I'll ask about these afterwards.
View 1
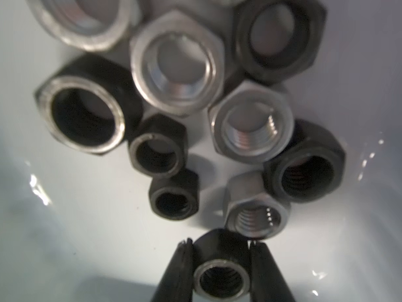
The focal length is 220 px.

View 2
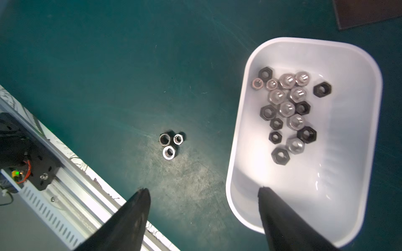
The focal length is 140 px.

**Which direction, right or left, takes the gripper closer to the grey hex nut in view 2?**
right

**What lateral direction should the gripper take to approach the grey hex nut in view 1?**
left

